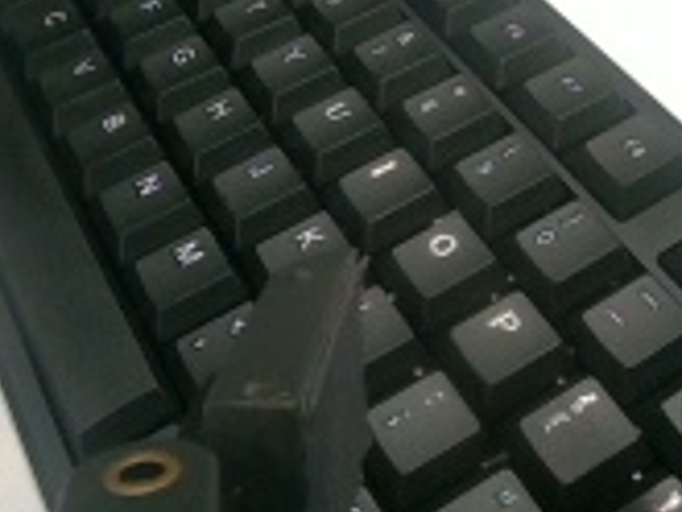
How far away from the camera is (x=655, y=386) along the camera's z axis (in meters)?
0.13

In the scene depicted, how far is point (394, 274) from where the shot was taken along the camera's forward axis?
153 millimetres

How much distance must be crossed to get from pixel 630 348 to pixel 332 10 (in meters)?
0.10

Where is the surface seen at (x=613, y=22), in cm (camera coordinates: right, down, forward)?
(6.6, -5.6, 21.0)

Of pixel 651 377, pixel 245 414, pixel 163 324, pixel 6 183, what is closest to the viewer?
pixel 245 414

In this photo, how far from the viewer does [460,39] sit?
0.18 meters

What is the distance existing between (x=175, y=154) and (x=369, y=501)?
0.273 ft

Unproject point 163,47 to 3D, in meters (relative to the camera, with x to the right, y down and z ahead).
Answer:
(-0.036, -0.043, 0.194)

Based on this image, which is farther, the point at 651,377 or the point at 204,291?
the point at 204,291

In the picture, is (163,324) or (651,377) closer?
(651,377)

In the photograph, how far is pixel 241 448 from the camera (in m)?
0.07

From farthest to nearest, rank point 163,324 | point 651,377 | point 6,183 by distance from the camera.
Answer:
point 6,183 → point 163,324 → point 651,377

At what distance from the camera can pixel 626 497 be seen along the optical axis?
0.12m

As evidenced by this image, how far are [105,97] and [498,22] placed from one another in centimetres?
8.1

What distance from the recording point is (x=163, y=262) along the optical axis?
16.0cm

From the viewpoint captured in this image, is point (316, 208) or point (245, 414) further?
point (316, 208)

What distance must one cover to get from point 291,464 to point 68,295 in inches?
3.91

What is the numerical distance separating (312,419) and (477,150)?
0.10 metres

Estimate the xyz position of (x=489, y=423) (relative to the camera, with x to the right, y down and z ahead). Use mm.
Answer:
(23, 26, 136)

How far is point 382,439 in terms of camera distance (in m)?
0.13

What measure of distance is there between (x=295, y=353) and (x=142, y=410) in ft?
0.24

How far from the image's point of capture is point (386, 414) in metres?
0.14

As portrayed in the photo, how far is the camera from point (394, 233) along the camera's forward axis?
0.518 ft
